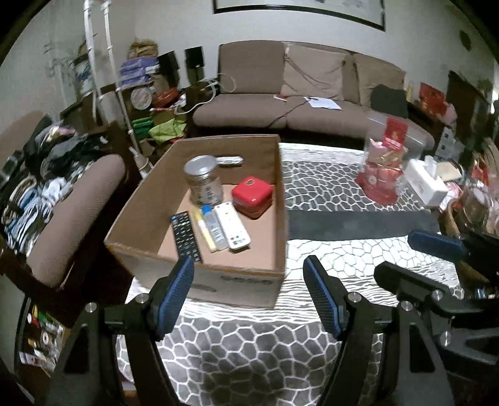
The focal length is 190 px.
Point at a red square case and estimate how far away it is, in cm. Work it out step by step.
Pixel: (252, 197)
Edges: (234, 187), (270, 206)
Size in pixels = sqrt((270 - 234)^2 + (206 - 187)^2) = 41 px
True size ≈ 8.4 cm
Depth = focal length * true size / size in pixels = 190 * 8.4 / 41 = 38.9 cm
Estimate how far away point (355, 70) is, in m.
1.144
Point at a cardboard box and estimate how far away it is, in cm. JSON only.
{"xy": [147, 190], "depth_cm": 31.6}
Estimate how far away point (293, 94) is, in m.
1.324
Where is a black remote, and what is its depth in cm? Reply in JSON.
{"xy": [186, 236], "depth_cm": 36.1}
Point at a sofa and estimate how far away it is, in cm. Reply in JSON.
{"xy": [299, 106], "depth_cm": 103.2}
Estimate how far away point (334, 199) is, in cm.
42.4
